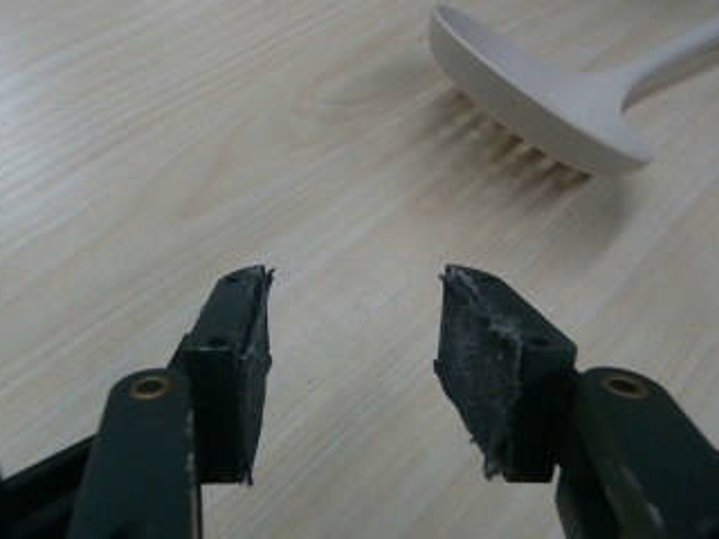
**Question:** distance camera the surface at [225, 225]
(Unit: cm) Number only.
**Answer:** 18.0

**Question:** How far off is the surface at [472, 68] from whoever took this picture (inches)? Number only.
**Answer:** 7.4

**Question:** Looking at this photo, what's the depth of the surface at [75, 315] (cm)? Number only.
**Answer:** 15.3

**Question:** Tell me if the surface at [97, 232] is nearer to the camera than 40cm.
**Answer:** Yes.

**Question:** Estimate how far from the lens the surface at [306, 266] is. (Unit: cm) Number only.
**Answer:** 17.5

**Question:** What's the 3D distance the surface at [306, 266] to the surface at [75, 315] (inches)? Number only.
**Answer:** 3.1

